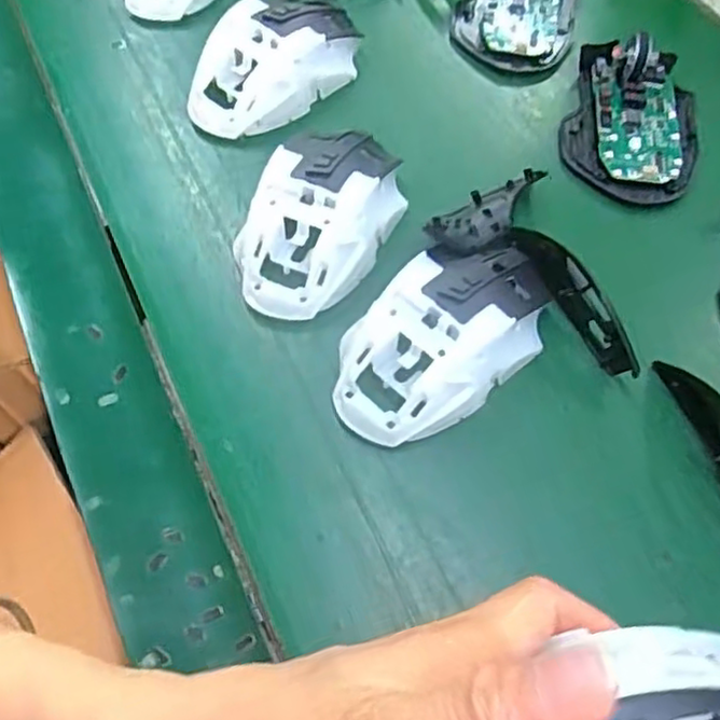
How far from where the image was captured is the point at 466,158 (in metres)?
0.408

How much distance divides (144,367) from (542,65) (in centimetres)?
29.3

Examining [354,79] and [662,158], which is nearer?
[662,158]

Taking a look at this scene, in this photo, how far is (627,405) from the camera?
341 millimetres

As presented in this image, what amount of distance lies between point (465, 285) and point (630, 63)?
200 millimetres

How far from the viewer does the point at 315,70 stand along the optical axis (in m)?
0.408

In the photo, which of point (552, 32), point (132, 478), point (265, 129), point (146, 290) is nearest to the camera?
point (132, 478)

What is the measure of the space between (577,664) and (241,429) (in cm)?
21.2

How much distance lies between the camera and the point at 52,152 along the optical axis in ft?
1.341

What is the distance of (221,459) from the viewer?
329mm

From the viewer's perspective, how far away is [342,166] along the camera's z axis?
35.9 centimetres

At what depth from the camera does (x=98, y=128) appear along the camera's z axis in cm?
42.4

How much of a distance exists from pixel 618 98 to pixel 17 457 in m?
0.520

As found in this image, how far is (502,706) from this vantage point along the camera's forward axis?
0.501 feet

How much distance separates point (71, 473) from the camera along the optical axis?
12.60 inches

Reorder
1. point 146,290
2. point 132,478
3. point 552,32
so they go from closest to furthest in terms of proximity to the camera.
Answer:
point 132,478 < point 146,290 < point 552,32

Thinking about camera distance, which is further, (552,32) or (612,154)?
(552,32)

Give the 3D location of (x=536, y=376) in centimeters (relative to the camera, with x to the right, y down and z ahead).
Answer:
(8.2, 0.8, 34.5)

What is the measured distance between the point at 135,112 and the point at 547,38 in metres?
0.250

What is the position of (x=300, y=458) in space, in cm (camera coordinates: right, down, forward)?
(-2.6, 4.4, 32.7)

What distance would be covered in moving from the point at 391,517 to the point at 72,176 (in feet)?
0.828

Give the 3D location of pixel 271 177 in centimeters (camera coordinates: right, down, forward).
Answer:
(-4.3, -8.8, 35.6)

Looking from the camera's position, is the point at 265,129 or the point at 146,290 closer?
the point at 146,290
